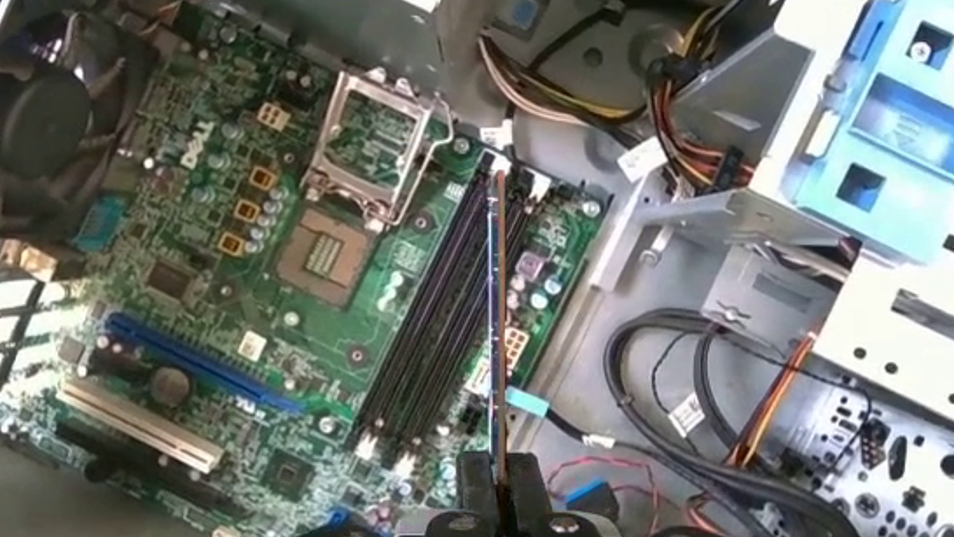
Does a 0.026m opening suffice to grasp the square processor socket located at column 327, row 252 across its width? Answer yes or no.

No.

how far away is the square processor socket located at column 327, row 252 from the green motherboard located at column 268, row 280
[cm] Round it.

3cm.

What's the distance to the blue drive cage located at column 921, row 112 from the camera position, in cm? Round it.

19cm.

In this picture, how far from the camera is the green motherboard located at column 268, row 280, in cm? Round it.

35cm.

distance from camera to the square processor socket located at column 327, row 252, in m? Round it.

0.35m.

